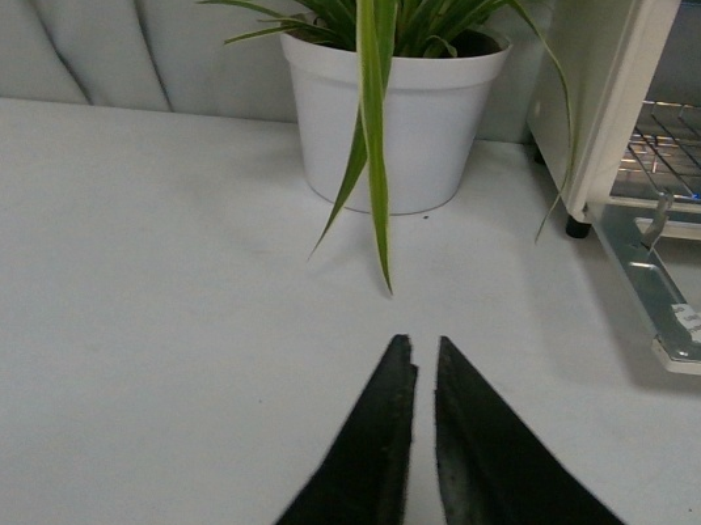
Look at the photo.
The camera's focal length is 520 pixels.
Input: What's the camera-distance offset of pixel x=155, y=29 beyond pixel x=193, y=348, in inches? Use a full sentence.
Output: In this image, pixel x=155, y=29 is behind pixel x=193, y=348 by roughly 10.0 inches.
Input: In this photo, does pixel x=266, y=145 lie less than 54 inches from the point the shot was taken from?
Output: yes
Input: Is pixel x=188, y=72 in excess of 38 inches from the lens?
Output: no
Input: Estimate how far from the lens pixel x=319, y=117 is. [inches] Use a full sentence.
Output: In camera coordinates, pixel x=319, y=117 has a depth of 16.0 inches.
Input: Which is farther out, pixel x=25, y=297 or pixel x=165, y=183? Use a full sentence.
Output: Out of pixel x=25, y=297 and pixel x=165, y=183, the one further from the camera is pixel x=165, y=183.
